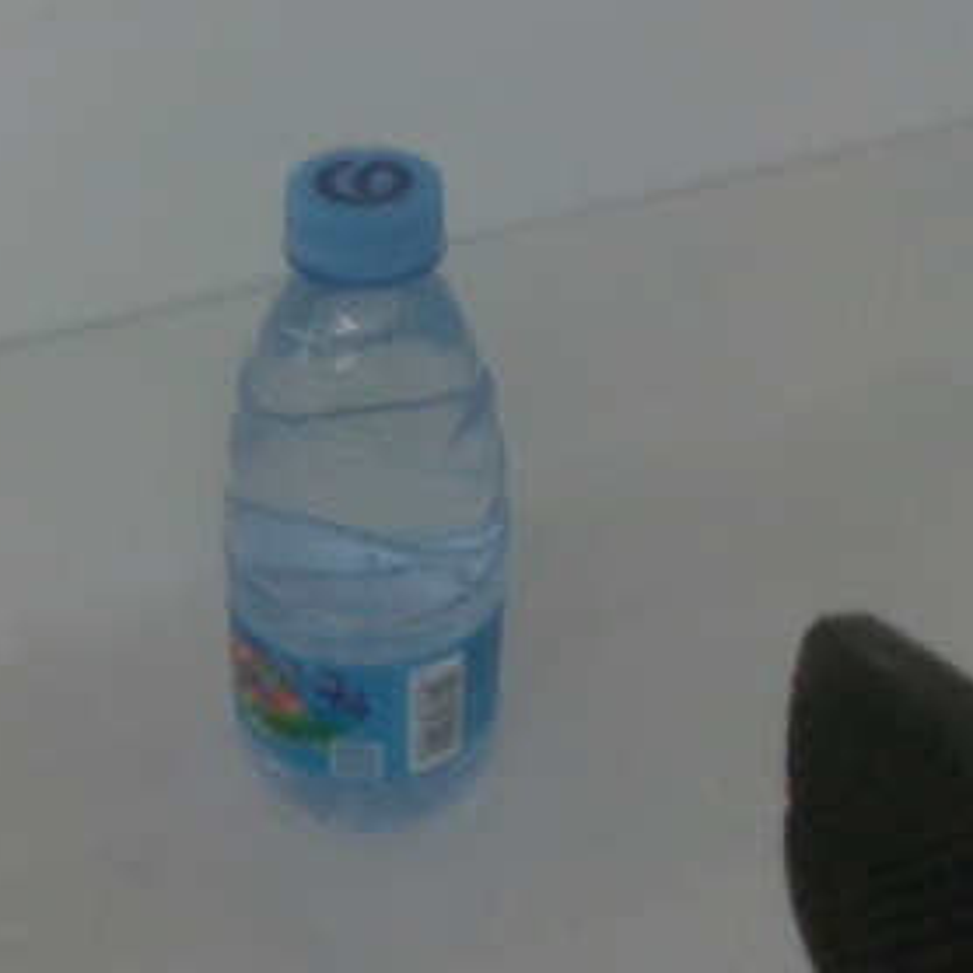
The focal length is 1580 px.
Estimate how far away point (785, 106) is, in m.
0.613
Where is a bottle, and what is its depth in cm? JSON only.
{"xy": [365, 540], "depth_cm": 32.6}
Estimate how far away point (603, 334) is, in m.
0.542
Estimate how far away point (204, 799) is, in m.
0.390
